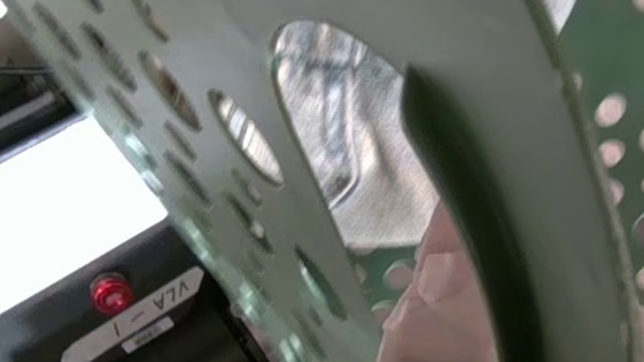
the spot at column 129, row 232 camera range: 577mm.
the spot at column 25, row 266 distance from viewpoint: 555mm.
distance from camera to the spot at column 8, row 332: 570mm.
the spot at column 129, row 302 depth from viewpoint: 598mm.
